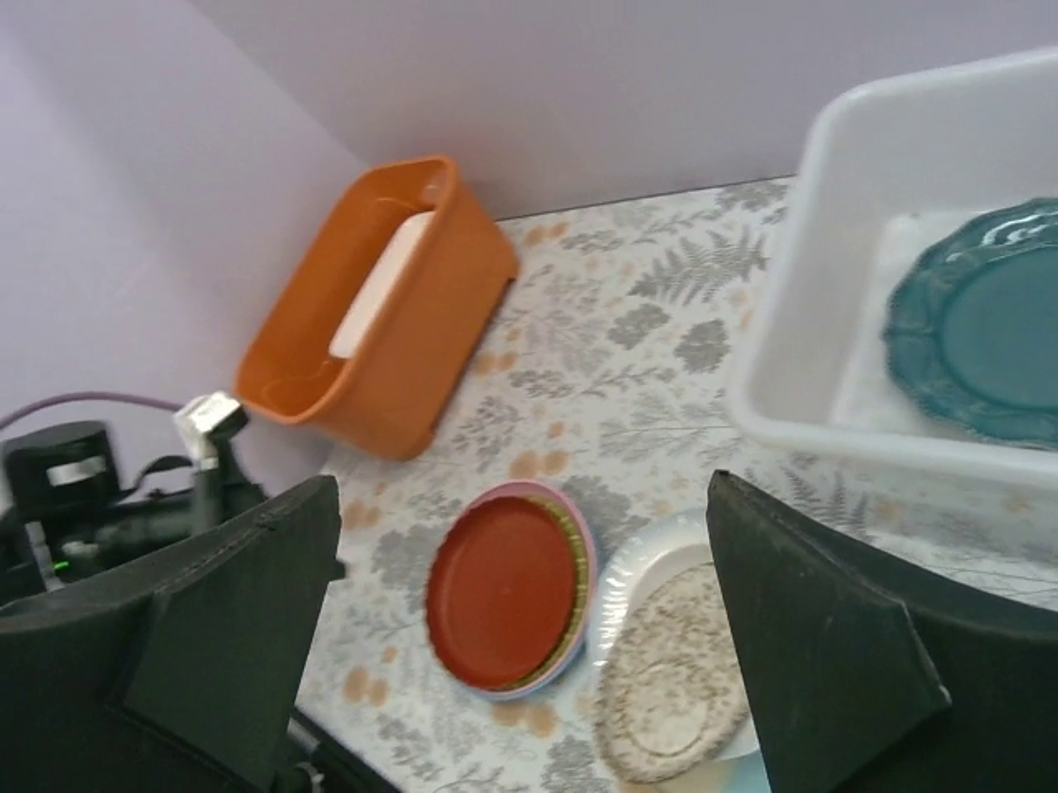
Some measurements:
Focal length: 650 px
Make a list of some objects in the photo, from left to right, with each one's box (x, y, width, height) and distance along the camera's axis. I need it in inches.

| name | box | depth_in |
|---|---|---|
| orange plastic bin | [235, 157, 282, 302] | 29.4 |
| white sponge | [329, 211, 106, 148] | 35.7 |
| red plate | [427, 497, 150, 192] | 24.1 |
| pink bowl | [463, 479, 135, 221] | 25.2 |
| white plate | [587, 509, 172, 251] | 20.4 |
| beige speckled plate | [593, 563, 156, 220] | 18.1 |
| white plastic bin | [729, 50, 329, 441] | 21.1 |
| teal scalloped plate | [883, 198, 175, 250] | 18.7 |

